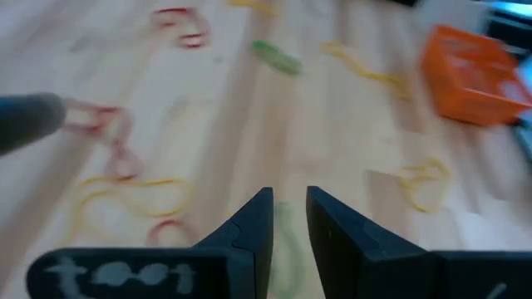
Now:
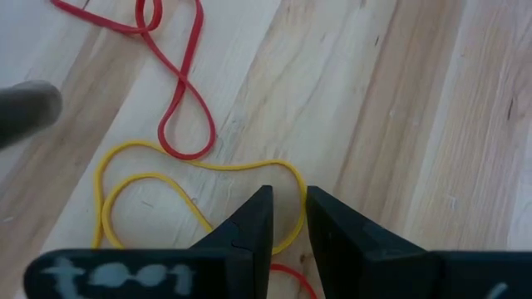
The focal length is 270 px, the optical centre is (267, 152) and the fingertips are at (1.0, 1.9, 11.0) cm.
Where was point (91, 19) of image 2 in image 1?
[65, 128]
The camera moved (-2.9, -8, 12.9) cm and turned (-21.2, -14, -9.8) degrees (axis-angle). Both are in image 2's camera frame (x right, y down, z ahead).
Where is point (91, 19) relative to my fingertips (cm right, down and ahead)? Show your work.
Match in image 1: (65, 128)
Lens distortion: small
With the camera's turn undone = (65, 128) rotated by (21.2, 14, 9.8) degrees = (151, 1)
Parallax in x = 151 - 91 = 60 px
Pixels from centre = 151 - 267 = -116 px
Depth = (focal length * move right - pixels from centre * move ahead) / parallax = (270 * (-2.9) - (-116) * 12.9) / 60 = (-783 - (-1496.4)) / 60 = 713.4 / 60 = 11.9 cm
Right of the camera = (x - centre x) * depth / focal length = (91 - 267) * 11.9 / 270 = -7.8 cm
Down from the camera = (y - centre y) * depth / focal length = (19 - 152) * 11.9 / 270 = -5.9 cm
Offset = (right, down, depth) - fingertips = (-7.8, -5.9, 11.9) - (1.0, 1.9, 11.0) = (-8.8, -7.8, 0.9) cm
Would closing now pinch that exact spot? no
